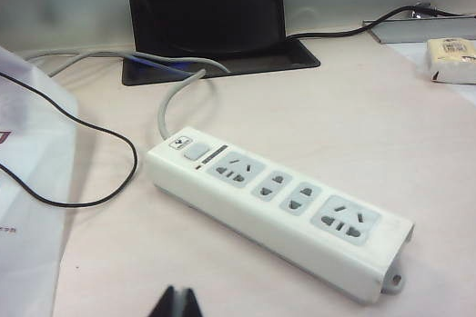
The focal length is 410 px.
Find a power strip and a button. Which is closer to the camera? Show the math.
Power strip: at (328, 232), depth ≈ 25.3 cm
Button: at (198, 149), depth ≈ 33.3 cm
Comparison: 25.3 < 33.3
Answer: power strip
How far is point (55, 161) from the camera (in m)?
0.35
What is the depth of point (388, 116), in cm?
43.3
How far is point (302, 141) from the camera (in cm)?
40.1
